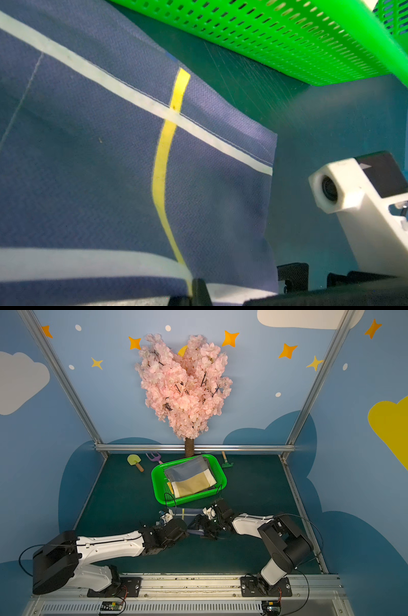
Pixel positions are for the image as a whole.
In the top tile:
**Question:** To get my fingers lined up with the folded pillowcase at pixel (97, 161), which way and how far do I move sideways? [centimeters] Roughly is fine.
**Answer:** It comes to 6cm to the left.

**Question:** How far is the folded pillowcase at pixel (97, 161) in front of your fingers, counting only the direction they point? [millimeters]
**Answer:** I'd say 40mm.

